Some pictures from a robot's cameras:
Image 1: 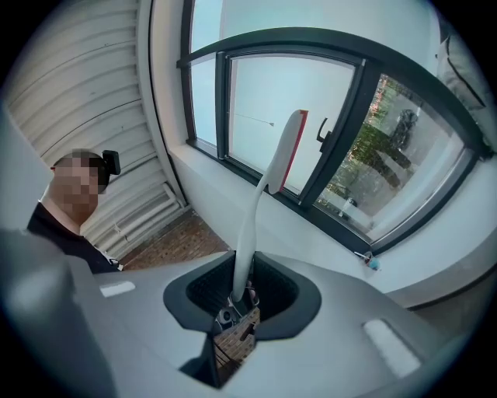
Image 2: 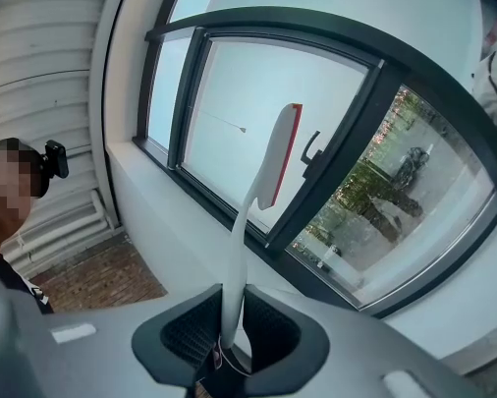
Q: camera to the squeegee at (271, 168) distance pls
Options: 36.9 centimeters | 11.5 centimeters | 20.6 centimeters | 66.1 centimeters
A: 11.5 centimeters
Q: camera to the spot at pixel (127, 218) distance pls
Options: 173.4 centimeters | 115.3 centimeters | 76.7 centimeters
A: 115.3 centimeters
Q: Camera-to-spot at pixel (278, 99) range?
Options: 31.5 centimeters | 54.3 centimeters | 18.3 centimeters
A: 54.3 centimeters
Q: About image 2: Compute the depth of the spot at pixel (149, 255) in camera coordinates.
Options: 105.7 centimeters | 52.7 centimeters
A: 105.7 centimeters
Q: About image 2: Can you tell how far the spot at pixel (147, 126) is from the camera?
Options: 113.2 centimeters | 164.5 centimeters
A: 113.2 centimeters
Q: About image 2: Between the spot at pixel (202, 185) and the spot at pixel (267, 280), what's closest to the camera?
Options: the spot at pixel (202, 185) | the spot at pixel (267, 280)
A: the spot at pixel (267, 280)
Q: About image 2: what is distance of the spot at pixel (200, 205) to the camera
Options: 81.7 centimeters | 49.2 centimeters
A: 81.7 centimeters
